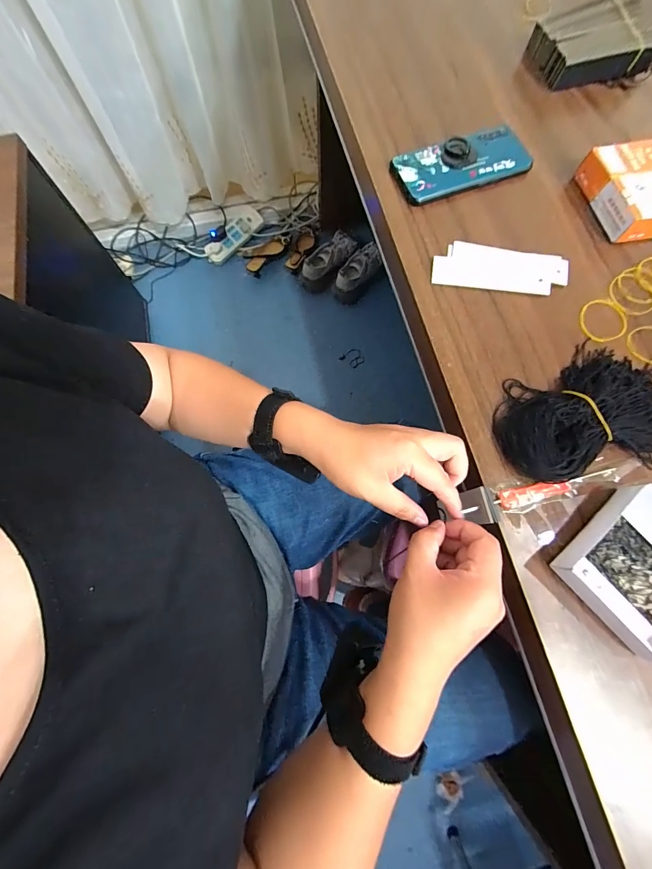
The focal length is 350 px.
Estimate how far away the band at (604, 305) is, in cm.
36.6
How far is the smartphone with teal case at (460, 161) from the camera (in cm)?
41.1
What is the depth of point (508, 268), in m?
0.38
